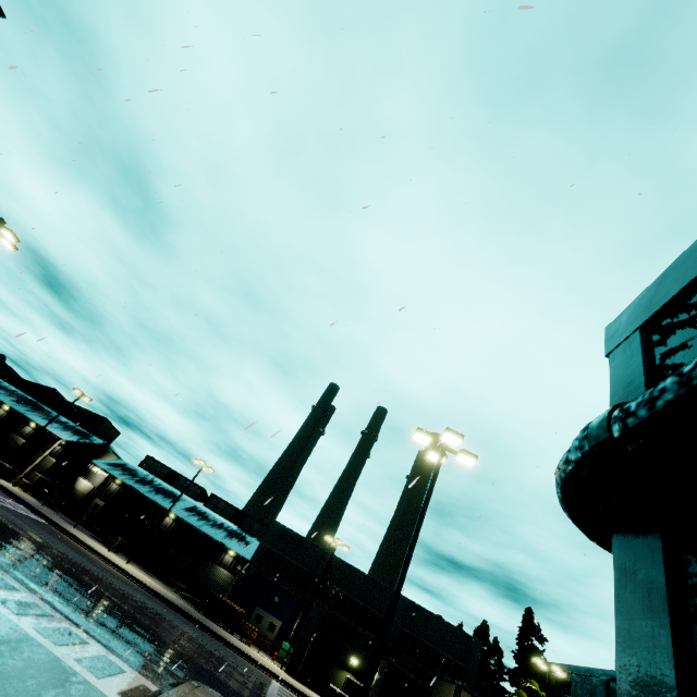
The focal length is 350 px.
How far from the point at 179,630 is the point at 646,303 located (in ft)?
85.1

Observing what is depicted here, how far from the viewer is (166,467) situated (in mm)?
52594

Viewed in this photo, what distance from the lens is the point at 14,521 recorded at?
1995 cm

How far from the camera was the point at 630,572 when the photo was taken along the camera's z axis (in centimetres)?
487

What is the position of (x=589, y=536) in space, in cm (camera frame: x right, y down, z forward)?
(423, 329, 611)

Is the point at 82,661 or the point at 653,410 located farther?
the point at 82,661

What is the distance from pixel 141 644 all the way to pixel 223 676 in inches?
209

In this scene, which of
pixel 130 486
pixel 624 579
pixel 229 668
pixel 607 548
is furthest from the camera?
pixel 130 486

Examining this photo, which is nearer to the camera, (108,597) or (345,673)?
(108,597)

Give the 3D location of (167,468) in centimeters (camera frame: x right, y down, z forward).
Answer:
(-2733, 1814, 5253)

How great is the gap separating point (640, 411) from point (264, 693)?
22754 millimetres

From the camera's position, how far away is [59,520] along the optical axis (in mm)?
30219

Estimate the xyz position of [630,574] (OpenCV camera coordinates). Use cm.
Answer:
(392, 315, 485)

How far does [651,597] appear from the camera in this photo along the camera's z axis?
4395 millimetres

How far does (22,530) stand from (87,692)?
54.1ft

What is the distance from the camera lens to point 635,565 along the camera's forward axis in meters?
4.83

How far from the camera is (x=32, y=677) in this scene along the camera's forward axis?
268 inches

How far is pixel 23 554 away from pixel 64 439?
30562mm

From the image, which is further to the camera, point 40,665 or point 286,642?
point 286,642

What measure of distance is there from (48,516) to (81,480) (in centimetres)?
1975

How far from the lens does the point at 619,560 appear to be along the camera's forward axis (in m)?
5.14

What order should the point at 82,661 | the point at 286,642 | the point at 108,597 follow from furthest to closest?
the point at 286,642
the point at 108,597
the point at 82,661

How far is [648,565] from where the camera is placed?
4.63 metres
